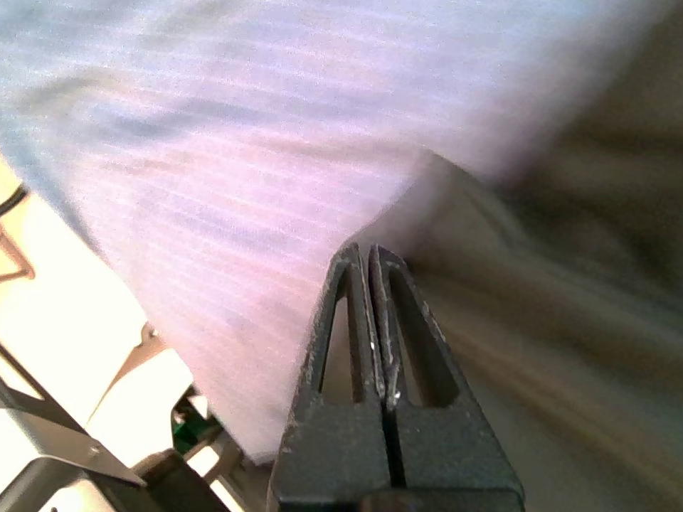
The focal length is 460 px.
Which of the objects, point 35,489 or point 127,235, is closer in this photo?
point 127,235

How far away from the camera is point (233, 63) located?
0.160 m

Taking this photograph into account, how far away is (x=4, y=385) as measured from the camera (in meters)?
0.361

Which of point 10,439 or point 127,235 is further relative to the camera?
point 10,439

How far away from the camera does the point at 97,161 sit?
20.9 cm

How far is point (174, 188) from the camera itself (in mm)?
191

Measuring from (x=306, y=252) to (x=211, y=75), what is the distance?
73mm

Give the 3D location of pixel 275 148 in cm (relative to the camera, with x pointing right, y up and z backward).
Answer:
(-2.4, 3.8, -16.5)

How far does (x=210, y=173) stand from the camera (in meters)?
0.180

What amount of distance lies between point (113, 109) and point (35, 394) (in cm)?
30.7

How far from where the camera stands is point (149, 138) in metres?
0.188

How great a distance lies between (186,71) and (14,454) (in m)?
0.329

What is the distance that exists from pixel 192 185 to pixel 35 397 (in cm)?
31.3

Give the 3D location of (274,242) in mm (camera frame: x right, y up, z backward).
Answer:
(-26, 5, -179)

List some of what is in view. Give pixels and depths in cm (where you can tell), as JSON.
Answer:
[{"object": "dark garment", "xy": [617, 284]}, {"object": "bed", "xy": [192, 141], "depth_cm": 17.9}]

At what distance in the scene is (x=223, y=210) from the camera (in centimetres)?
18.3

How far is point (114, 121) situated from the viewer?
0.641 ft
